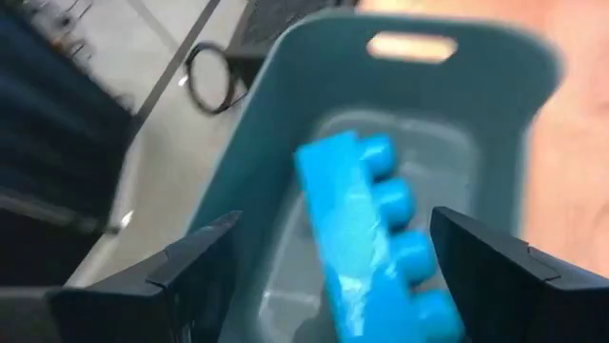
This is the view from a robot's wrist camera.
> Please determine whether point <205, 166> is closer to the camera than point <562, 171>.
No
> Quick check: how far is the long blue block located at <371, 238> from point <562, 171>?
Approximately 13.2 cm
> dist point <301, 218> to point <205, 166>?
Approximately 107.1 cm
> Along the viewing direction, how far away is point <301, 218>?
Approximately 19.8 cm
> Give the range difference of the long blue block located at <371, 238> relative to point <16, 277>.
Approximately -80.6 cm
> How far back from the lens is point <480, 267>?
Approximately 7.9 cm
